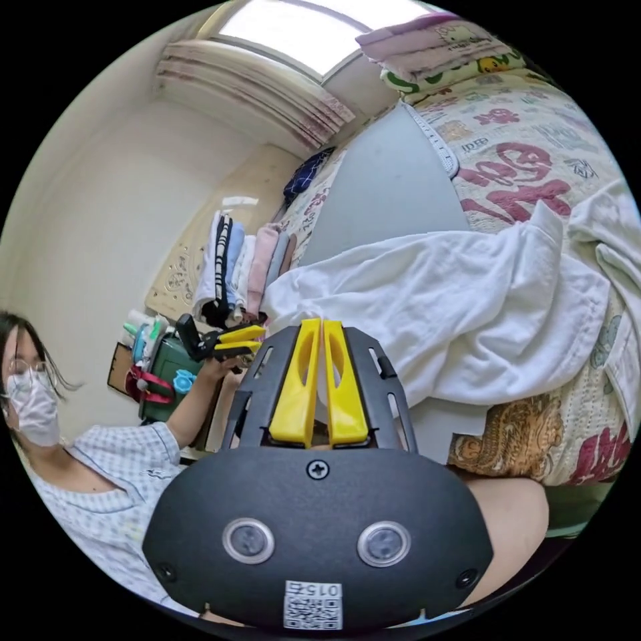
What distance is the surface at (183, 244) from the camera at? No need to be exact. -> 154 cm
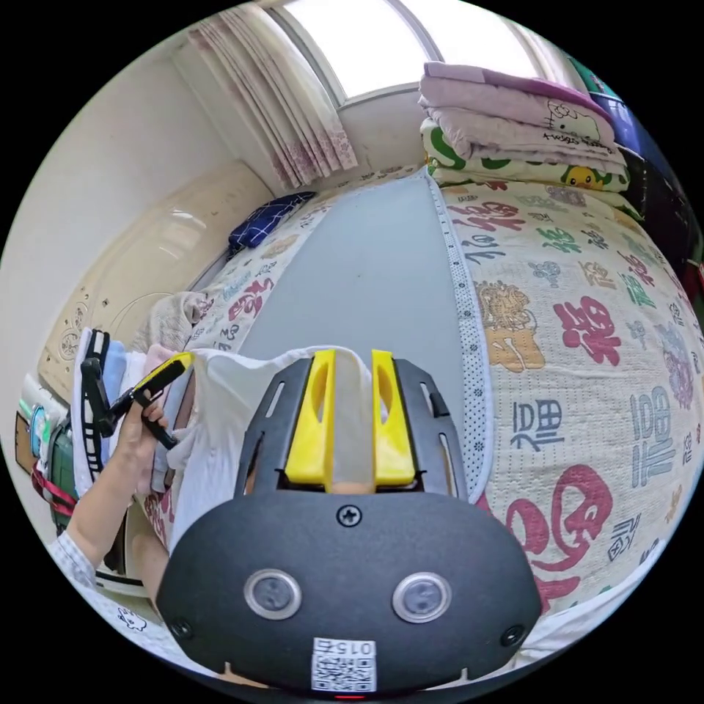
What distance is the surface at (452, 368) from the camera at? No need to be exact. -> 34 cm
